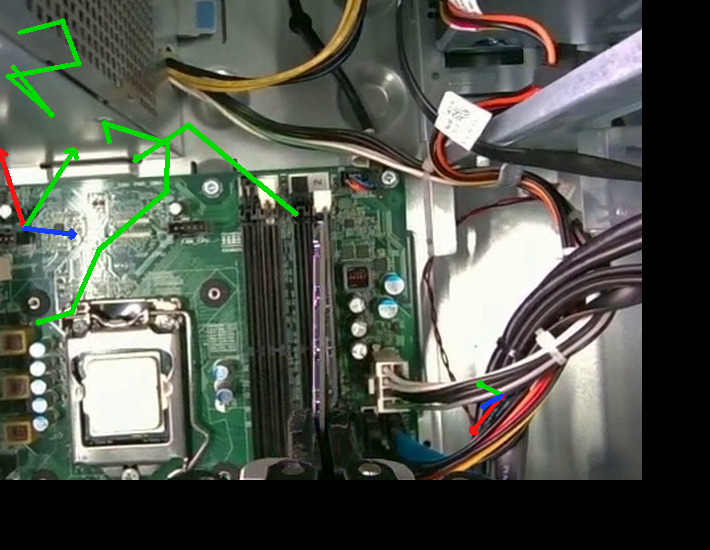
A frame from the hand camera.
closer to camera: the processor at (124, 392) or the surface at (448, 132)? The surface at (448, 132).
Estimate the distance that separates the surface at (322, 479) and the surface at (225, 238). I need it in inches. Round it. 5 inches.
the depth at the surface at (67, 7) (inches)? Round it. 4 inches.
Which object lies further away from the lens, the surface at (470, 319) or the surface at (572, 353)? The surface at (470, 319).
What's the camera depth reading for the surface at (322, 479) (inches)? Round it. 4 inches.
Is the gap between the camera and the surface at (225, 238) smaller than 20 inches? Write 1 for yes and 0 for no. 1
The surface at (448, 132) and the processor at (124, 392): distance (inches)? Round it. 6 inches.
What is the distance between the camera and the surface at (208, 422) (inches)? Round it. 9 inches.
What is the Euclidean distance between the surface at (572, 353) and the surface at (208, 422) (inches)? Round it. 5 inches.
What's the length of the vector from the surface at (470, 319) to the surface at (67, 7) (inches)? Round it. 8 inches.
